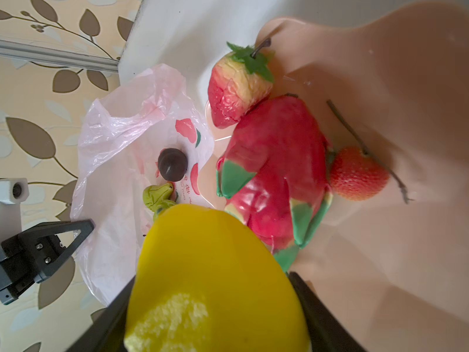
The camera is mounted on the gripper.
Test: the dark brown fruit at column 172, row 164 width greater than 11 cm?
(A) No
(B) Yes
=> A
I want to know how far the dark brown fruit at column 172, row 164 is from the camera.
(A) 38.3 cm
(B) 58.5 cm
=> A
how far away is the smaller strawberry at column 358, row 173 from the green pear at column 158, row 195
(A) 19.0 cm
(B) 38.4 cm
=> B
